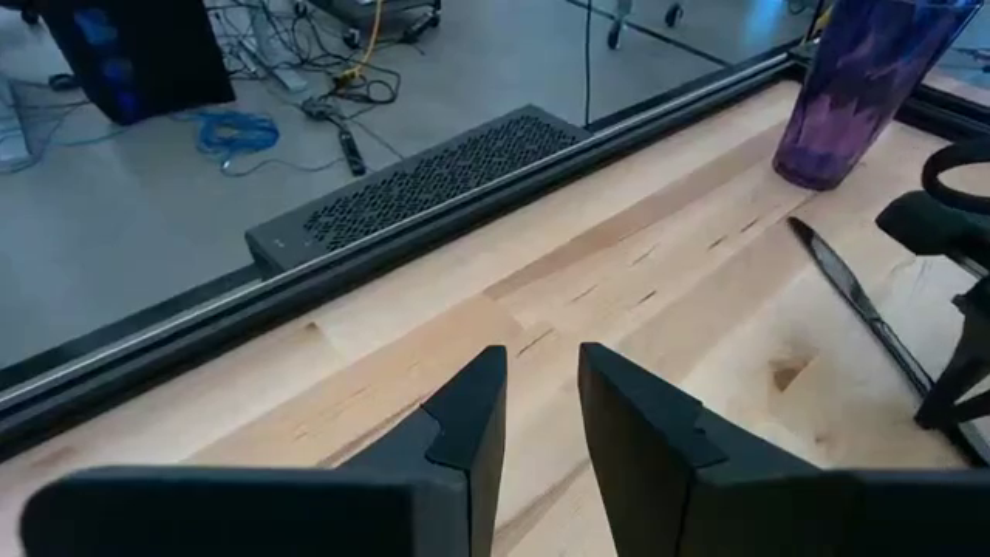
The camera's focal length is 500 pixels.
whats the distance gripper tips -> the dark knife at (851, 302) ~13.6 in.
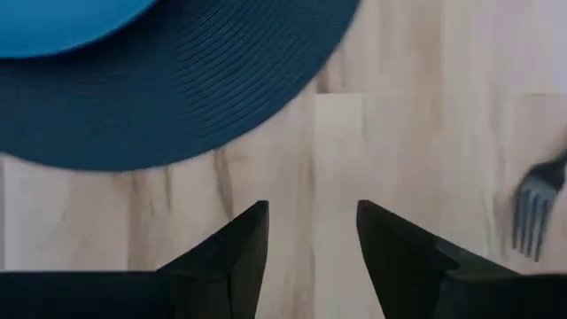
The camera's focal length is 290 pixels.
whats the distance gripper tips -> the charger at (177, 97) ~5.5 in.
